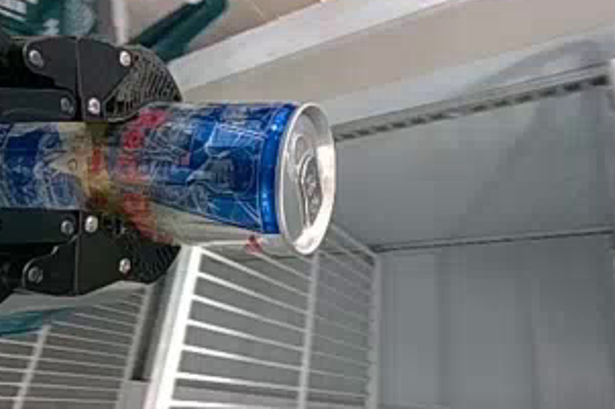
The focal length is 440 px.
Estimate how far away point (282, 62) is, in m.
0.286
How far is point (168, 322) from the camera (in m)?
0.295
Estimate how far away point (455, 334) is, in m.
0.538
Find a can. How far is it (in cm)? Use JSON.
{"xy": [210, 171], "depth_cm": 13.0}
